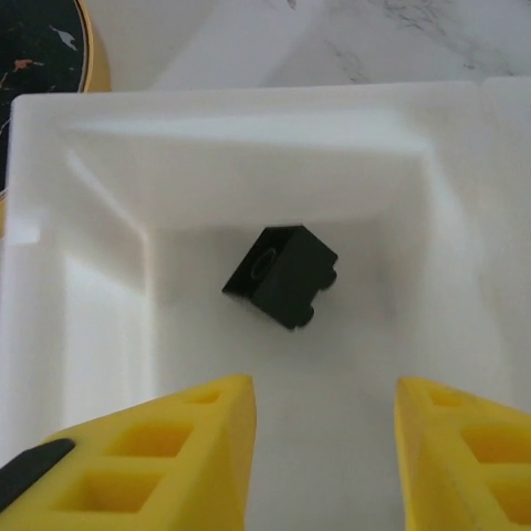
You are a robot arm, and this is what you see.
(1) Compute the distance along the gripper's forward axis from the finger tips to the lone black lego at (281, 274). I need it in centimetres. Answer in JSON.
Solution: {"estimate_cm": 5.7}
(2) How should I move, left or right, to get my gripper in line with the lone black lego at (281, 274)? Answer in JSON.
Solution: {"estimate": "left"}
